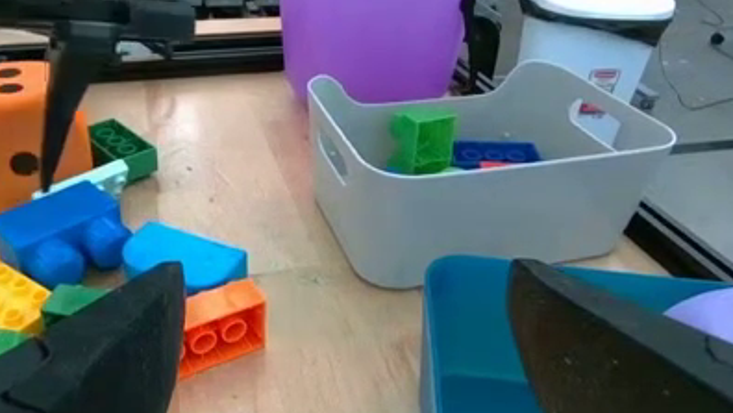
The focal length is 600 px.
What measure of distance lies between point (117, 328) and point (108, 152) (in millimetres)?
367

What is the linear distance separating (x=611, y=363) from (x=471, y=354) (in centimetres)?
22.4

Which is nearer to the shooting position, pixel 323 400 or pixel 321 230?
pixel 323 400

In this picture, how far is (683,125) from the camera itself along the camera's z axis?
2651mm

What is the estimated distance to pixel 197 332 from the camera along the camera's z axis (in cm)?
27.7

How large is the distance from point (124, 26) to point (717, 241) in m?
2.06

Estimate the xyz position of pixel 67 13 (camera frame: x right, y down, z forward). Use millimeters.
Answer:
(-141, -91, 262)

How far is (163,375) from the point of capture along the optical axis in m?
0.09

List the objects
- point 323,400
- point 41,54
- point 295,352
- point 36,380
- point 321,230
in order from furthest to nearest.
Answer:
point 41,54, point 321,230, point 295,352, point 323,400, point 36,380

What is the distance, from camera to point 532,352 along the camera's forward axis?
0.10 metres

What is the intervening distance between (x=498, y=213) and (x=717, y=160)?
2436mm

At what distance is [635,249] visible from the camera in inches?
16.02

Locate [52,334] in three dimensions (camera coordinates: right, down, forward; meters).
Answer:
(-0.039, 0.016, 0.071)

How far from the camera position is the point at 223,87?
0.57 m

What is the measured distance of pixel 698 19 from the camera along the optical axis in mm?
3802

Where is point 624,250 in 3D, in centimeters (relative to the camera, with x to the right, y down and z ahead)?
(16.1, 2.7, 40.4)

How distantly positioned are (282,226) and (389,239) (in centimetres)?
9.3

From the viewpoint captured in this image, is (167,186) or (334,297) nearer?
(334,297)

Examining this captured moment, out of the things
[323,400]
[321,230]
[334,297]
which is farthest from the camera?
[321,230]

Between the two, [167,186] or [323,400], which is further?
[167,186]

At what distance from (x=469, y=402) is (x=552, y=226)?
119 millimetres

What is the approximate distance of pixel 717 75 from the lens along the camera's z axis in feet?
10.51

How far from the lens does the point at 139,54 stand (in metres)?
0.56
